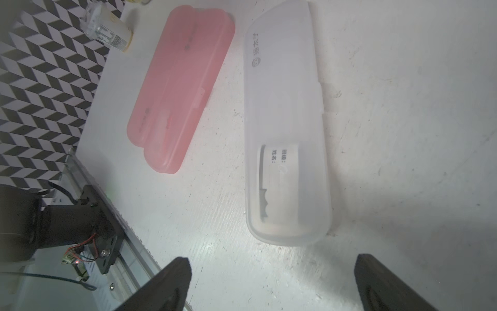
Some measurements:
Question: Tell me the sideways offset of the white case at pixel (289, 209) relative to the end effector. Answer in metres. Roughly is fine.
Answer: right 0.02 m

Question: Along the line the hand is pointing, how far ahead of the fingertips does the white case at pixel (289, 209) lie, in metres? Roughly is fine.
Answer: 0.05 m

